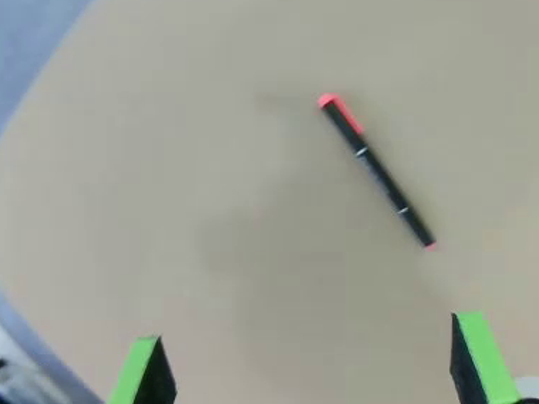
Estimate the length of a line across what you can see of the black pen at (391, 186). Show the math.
Real span ≈ 13.6 cm
Opposite edges: (324, 94), (434, 245)
Span in pixels = √((434 - 324)² + (245 - 94)²) = 187 px
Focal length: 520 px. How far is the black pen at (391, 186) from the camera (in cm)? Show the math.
Distance = focal length × real span / span in pixels = 520 × 13.6 / 187 = 37.8 cm
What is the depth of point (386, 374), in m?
0.390
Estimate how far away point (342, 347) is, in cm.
39.2
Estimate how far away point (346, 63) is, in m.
0.371
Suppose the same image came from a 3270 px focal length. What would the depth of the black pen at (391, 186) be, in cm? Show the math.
Distance = focal length × real span / span in pixels = 3270 × 13.6 / 187 = 237.8 cm
